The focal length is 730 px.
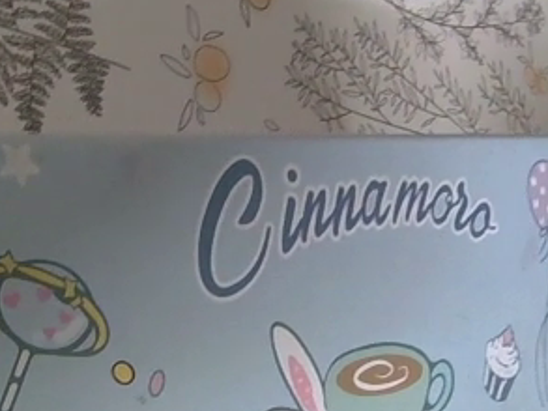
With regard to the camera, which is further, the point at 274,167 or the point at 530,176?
the point at 530,176

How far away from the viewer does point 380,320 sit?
144 mm

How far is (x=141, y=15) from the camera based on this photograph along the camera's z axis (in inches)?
7.84

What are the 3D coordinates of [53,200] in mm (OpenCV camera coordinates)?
(-29, -1, 92)

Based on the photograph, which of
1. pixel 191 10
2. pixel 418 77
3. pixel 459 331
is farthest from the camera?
pixel 418 77

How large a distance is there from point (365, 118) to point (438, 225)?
0.11m

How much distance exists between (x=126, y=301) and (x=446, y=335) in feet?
0.27

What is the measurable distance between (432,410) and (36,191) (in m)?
0.10

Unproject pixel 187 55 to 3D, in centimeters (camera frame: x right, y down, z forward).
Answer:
(-2.5, -4.4, 20.9)

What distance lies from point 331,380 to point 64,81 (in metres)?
0.10

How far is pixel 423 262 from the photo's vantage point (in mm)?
153

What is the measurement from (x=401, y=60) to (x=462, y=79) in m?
0.04

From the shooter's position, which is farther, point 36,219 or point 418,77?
point 418,77

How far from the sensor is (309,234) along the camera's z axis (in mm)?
132

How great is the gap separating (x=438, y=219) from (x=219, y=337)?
0.06 metres

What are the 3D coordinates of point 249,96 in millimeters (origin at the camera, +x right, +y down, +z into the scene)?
(-8, -34, 224)

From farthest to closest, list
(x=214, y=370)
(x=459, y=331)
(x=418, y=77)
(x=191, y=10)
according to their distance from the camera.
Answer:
(x=418, y=77), (x=191, y=10), (x=459, y=331), (x=214, y=370)

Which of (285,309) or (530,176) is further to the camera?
(530,176)

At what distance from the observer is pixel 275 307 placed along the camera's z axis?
12.6cm

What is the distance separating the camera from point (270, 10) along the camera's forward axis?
0.754 feet

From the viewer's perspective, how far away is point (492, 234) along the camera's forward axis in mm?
170

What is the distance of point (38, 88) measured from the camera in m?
0.18

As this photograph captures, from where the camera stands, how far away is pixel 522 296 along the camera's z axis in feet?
0.58
